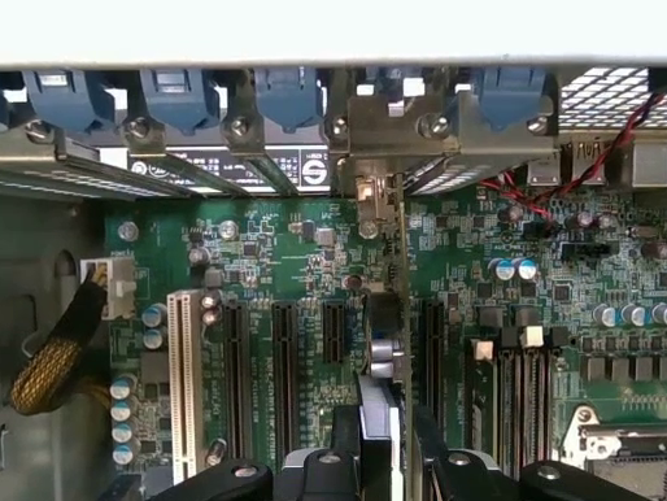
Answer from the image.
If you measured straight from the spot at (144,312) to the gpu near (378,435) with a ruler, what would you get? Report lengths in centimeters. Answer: Just about 12.8 cm.
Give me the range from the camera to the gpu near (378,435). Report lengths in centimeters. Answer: About 12.5 cm.
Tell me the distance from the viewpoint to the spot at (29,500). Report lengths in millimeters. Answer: The camera is 170 mm from the spot at (29,500).
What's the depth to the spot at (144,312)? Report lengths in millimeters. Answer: About 214 mm from the camera.
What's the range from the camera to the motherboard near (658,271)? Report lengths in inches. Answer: That's 8.5 in.
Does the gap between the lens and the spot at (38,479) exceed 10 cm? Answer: yes
